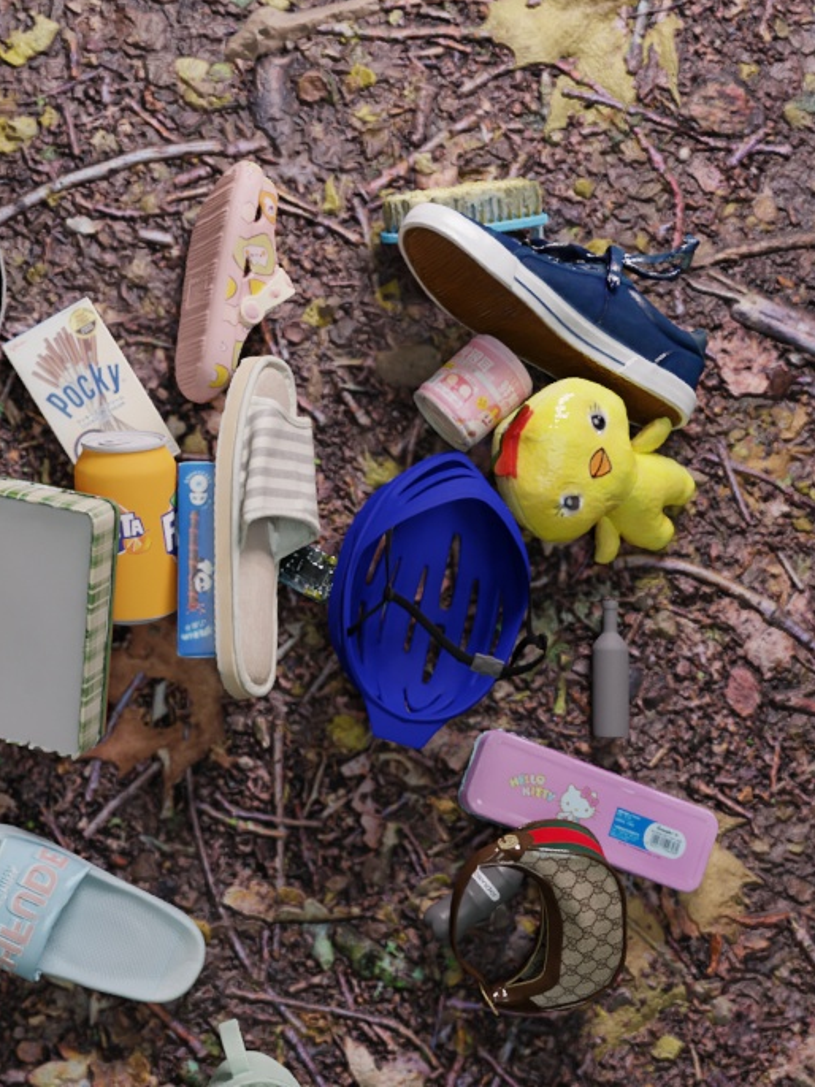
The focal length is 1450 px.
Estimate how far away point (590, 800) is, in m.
1.188
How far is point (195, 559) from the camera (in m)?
1.140
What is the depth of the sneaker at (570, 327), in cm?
118.1
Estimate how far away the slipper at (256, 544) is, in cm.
113.8
